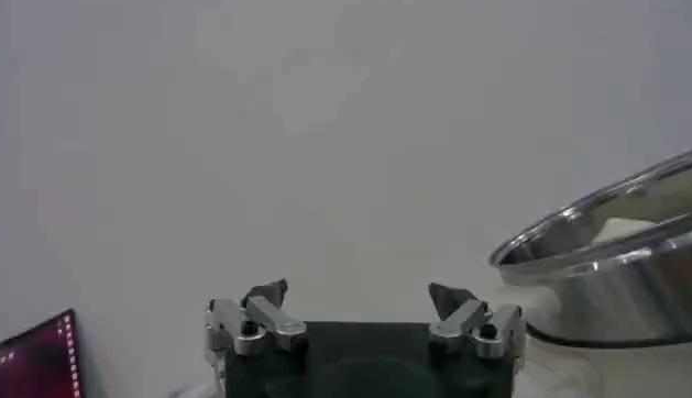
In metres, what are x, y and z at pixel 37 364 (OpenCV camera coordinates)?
(-0.585, 0.314, 0.678)

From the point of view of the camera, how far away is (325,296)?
2.194ft

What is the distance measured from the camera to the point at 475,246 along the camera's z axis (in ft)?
2.163

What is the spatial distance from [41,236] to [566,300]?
34.25 inches

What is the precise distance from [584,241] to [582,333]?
0.202 m

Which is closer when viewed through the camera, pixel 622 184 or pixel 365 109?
pixel 622 184

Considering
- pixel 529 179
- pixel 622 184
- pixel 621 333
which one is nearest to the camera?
pixel 621 333

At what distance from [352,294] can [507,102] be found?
0.446 meters

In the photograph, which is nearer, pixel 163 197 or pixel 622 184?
pixel 622 184

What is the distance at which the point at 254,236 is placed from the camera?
67.4cm

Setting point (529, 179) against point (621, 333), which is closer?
point (621, 333)

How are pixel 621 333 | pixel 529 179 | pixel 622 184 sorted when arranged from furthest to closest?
pixel 529 179, pixel 622 184, pixel 621 333

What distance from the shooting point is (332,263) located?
26.30 inches

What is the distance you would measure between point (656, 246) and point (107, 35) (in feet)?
2.847

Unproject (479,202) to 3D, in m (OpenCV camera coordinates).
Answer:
(0.240, 0.007, 0.659)

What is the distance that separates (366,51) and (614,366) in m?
0.581

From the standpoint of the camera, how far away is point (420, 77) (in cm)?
65.8

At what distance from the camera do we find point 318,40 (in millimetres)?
666

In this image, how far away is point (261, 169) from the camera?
26.47 inches

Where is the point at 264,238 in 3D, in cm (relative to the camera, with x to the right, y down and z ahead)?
(-15.2, 7.3, 67.3)

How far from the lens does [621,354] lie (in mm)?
251

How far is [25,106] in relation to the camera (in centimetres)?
69.4

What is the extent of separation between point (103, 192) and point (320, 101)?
453 mm
